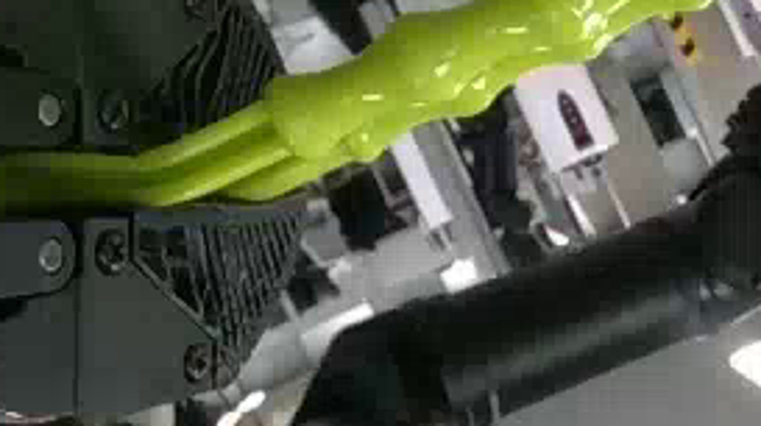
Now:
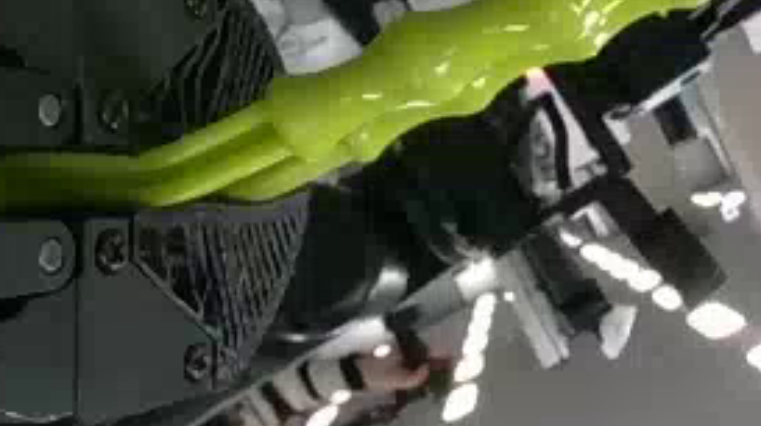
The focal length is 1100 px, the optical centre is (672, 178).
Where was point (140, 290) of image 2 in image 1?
on the gripper
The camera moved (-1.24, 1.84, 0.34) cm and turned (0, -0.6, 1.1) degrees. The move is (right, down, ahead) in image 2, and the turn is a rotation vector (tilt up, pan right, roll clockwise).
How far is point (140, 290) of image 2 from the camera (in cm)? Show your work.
In image 1: it moves with the camera, so can't triangulate
Depth by eye ≈ 16.1 cm
